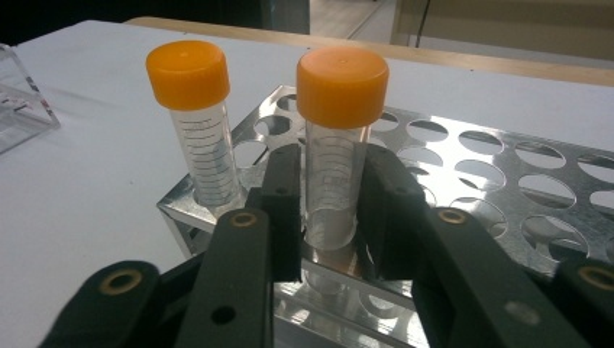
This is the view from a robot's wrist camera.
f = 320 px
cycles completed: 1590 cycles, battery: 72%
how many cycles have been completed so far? 1590 cycles have been completed so far.
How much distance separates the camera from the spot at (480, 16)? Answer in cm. The spot at (480, 16) sits about 125.2 cm away.
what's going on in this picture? a black gripper is around a clear tube with an orange cap, next to another similar tube in a shiny metal rack on a white table.
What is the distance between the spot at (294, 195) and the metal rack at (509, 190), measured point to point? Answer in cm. Looks like 9.0 cm.
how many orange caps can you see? two orange caps
